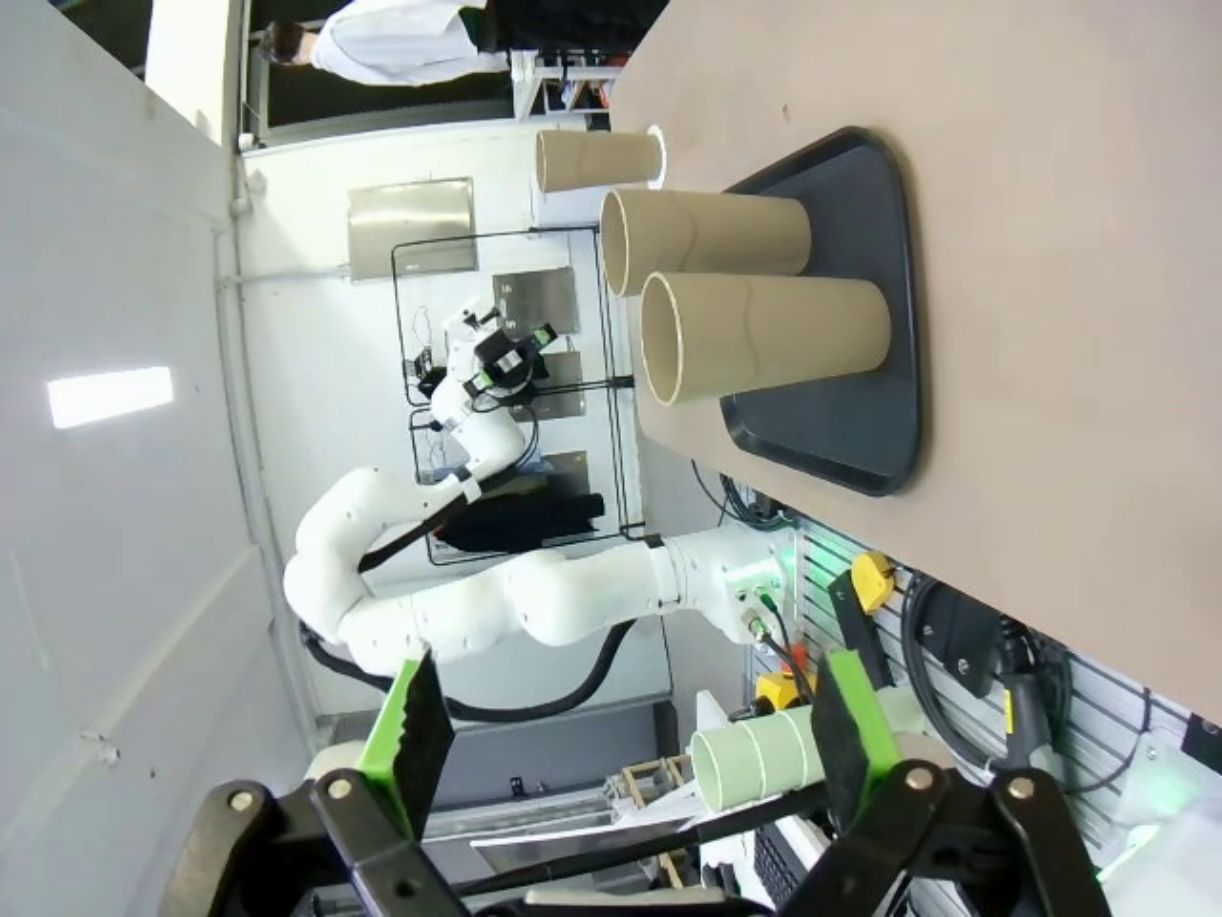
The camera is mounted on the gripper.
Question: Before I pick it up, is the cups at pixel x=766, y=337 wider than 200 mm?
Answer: No.

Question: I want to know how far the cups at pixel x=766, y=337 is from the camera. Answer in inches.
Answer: Depth: 16.3 in.

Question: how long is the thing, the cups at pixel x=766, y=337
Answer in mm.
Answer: Roughly 175 mm at its longest.

